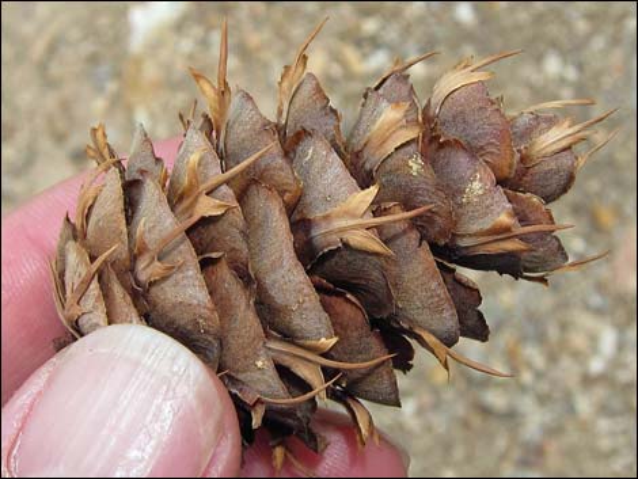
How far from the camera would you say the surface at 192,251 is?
approx. 13.6 centimetres

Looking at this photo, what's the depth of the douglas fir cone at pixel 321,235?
approx. 13.9 centimetres

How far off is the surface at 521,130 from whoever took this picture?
approx. 14.5 centimetres

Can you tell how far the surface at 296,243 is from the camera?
approx. 14.0 centimetres

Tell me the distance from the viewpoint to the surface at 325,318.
approx. 13.7 centimetres

